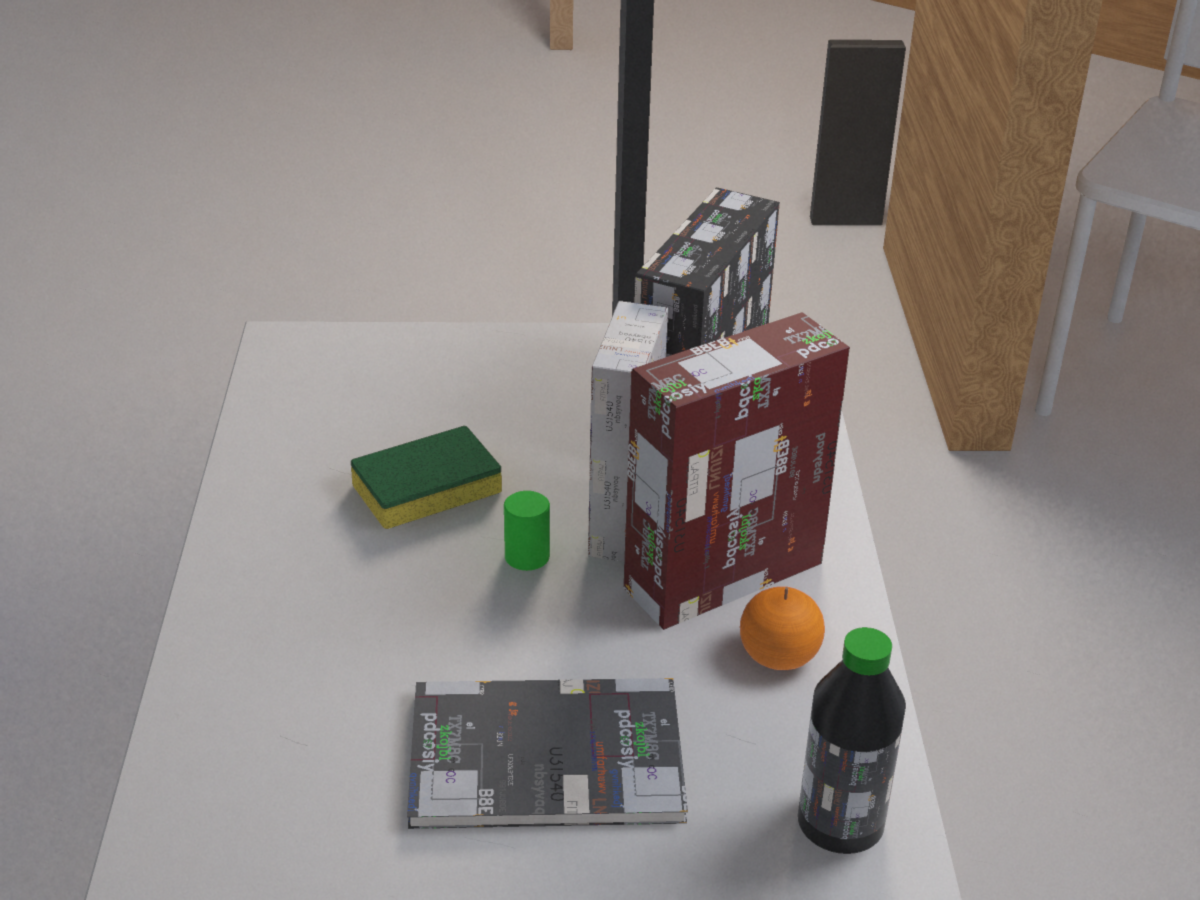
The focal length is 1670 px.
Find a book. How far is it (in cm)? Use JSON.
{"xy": [546, 754], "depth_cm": 116.8}
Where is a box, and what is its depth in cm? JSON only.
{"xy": [611, 418], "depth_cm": 127.6}
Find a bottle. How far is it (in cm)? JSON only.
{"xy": [852, 747], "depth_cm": 105.8}
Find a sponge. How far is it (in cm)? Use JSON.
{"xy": [426, 476], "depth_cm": 139.8}
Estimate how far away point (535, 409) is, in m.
1.53
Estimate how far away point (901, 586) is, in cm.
259.2
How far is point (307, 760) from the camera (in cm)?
117.5
